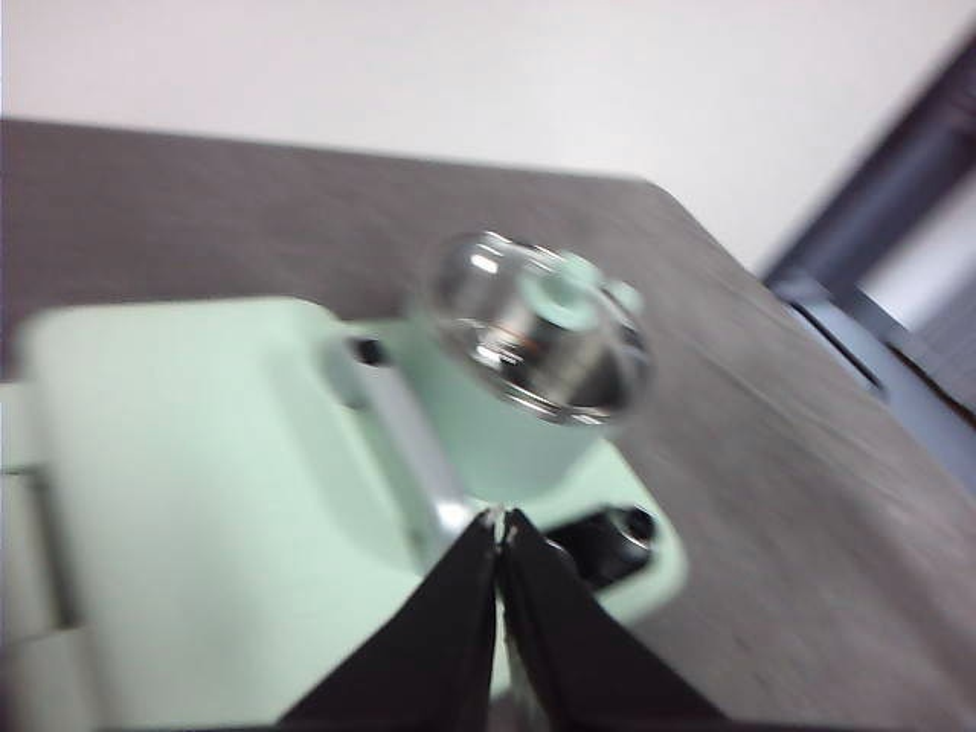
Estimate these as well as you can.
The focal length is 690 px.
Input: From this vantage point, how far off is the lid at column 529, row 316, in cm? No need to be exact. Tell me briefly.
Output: The estimated depth of the lid at column 529, row 316 from the camera is 45 cm.
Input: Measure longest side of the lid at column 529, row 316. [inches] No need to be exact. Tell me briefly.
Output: Judging from the image, the lid at column 529, row 316 is about 6 in long.
